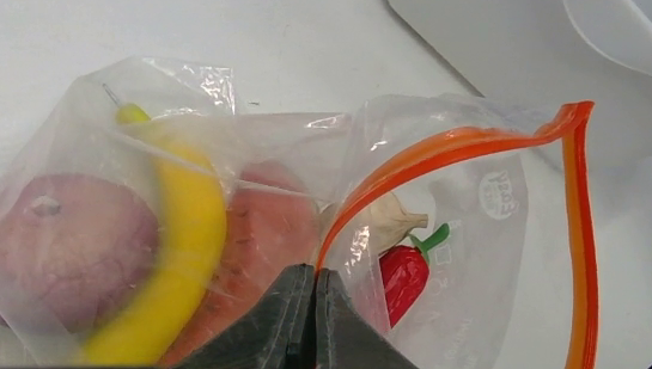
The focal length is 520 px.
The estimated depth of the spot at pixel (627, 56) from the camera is 34.8 centimetres.
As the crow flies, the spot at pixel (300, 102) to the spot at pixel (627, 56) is 22.0 centimetres.
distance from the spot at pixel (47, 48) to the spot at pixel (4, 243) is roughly 11.9 centimetres
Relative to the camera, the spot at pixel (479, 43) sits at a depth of 40.9 centimetres.
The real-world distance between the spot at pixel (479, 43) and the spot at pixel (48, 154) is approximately 31.3 centimetres.
